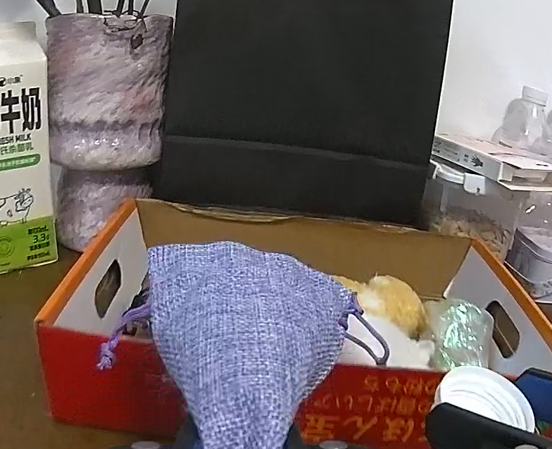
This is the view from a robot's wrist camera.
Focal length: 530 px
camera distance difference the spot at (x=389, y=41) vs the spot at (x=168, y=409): 0.178 m
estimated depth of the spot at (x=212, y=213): 0.464 m
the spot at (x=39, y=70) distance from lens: 0.410 m
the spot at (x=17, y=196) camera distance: 0.432 m
